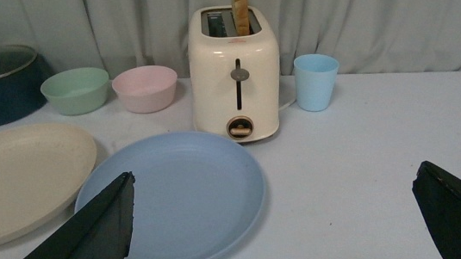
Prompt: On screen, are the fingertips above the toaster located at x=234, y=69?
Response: No.

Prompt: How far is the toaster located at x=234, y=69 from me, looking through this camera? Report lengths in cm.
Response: About 45.8 cm from the camera.

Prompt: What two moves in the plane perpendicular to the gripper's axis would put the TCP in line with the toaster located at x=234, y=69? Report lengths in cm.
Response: The sideways and vertical offset from the gripper's axis to the toaster located at x=234, y=69 is 0.6 cm to the left and 12.7 cm down.

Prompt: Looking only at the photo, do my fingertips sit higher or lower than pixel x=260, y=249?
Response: The fingertips are higher in the photo.

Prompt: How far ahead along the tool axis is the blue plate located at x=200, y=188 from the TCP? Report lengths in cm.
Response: It's 25.2 cm.

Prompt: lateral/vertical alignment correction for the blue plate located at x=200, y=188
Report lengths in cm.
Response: It needs 5.0 cm to the left and 25.7 cm down.

